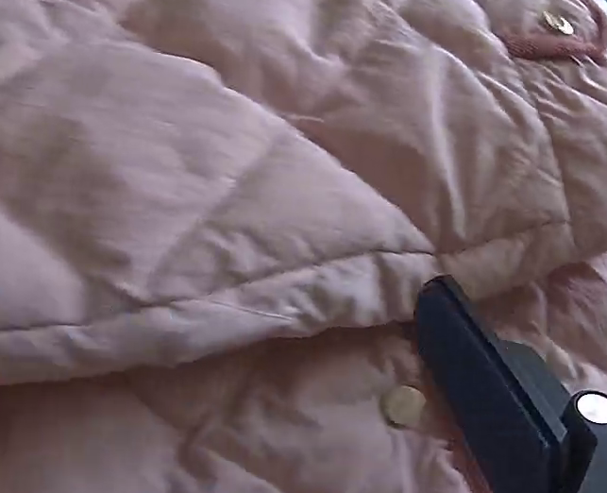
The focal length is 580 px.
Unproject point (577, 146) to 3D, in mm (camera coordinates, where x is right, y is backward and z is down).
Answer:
(109, -209, -33)

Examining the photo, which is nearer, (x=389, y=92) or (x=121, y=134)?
(x=121, y=134)

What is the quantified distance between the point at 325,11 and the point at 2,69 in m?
0.120

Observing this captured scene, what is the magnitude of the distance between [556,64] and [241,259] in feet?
0.569

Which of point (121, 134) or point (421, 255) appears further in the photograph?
point (421, 255)

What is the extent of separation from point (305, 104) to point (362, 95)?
0.066ft

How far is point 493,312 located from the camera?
0.739 ft

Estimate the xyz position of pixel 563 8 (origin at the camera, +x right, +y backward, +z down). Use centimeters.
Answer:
(14.0, -26.2, -11.2)

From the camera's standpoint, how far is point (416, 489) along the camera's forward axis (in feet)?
0.598

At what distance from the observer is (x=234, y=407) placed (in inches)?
7.14

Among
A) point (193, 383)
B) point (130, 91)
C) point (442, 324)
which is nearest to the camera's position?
point (442, 324)

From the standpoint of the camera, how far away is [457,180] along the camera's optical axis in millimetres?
184

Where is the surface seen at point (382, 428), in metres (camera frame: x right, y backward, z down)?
(0.029, -0.191, 0.062)

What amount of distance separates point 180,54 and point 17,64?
5.4 cm

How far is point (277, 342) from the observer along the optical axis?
0.645ft

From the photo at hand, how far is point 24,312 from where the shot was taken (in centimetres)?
12.6

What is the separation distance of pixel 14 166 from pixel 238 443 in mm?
106

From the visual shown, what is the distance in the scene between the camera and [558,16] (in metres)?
0.256

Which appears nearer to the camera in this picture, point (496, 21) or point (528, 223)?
point (528, 223)

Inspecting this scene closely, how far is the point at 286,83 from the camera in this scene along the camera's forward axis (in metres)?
0.185

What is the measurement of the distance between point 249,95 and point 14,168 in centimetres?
7.7

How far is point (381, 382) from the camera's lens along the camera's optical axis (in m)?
0.200

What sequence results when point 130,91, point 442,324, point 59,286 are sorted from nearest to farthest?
point 442,324, point 59,286, point 130,91
